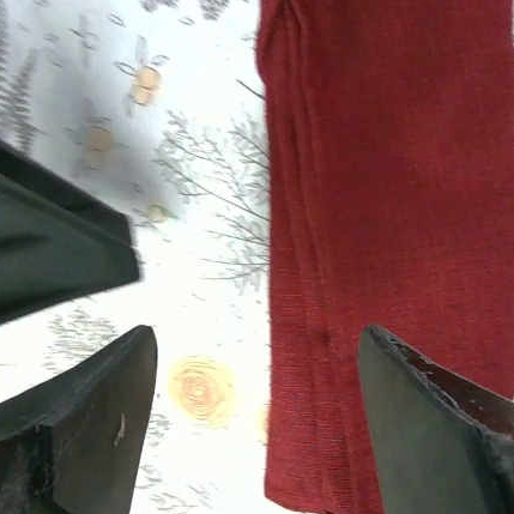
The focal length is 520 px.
- lateral correction for the red cloth near [386, 54]: Right: 4.4 centimeters
